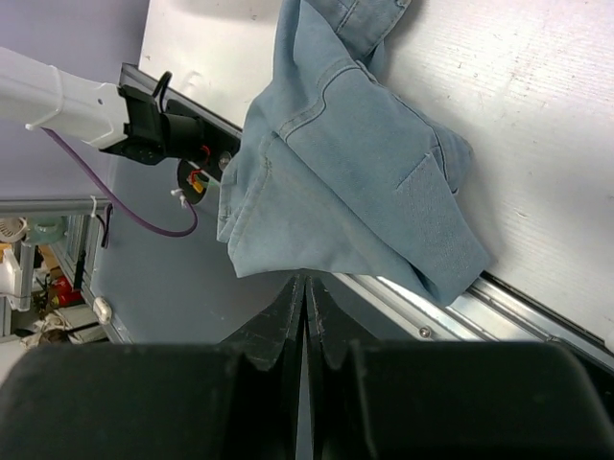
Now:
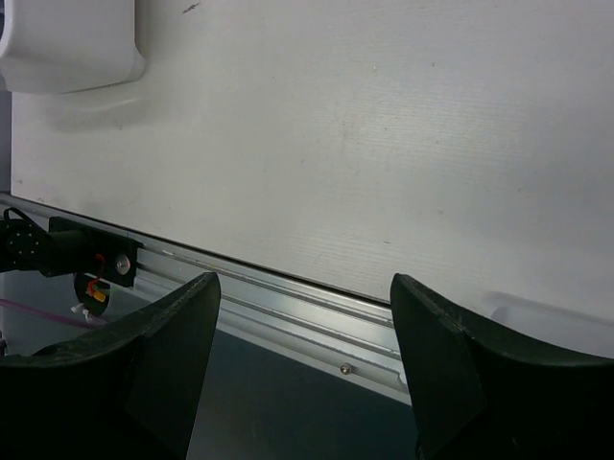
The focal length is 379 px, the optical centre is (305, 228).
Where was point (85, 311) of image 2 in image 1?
[182, 198]
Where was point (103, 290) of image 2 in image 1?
[202, 182]
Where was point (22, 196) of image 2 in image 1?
[147, 73]
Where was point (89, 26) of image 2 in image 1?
out of view
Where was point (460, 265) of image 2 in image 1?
[609, 266]
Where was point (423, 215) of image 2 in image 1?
[583, 195]
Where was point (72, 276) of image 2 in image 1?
[177, 161]
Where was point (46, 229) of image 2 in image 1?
[163, 109]
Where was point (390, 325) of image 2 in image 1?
[493, 304]
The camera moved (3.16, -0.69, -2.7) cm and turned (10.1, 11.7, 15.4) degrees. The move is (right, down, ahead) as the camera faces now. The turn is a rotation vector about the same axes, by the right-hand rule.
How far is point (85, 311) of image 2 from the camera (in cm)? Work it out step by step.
Same point in image 1: (182, 198)
Lens distortion: small
With the camera's turn undone = (182, 198) rotated by (-10.1, -11.7, -15.4) degrees = (93, 313)
Disparity in x = 93 - 85 = 8 px, too small to triangulate
Depth ≈ 58.7 cm
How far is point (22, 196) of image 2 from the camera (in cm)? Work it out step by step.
Same point in image 1: (147, 73)
Lens distortion: small
With the camera's turn undone = (147, 73) rotated by (-10.1, -11.7, -15.4) degrees = (26, 193)
Disparity in x = 26 - 22 = 4 px, too small to triangulate
Depth ≈ 65.7 cm
